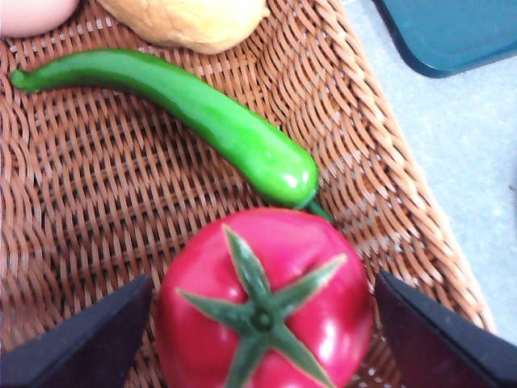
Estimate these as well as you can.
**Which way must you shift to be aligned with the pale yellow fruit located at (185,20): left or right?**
left

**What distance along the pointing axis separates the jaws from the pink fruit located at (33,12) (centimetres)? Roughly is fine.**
9

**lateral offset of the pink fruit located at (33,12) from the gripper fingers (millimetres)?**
left: 114

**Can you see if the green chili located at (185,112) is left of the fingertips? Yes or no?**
yes

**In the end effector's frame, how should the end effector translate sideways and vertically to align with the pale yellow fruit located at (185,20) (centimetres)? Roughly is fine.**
left: 4, up: 9

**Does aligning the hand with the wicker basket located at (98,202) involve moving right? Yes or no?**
no

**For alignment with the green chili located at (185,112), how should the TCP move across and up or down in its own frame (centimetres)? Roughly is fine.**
left: 4, up: 5

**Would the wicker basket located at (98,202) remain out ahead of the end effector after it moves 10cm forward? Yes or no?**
no

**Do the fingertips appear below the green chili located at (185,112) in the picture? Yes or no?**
yes

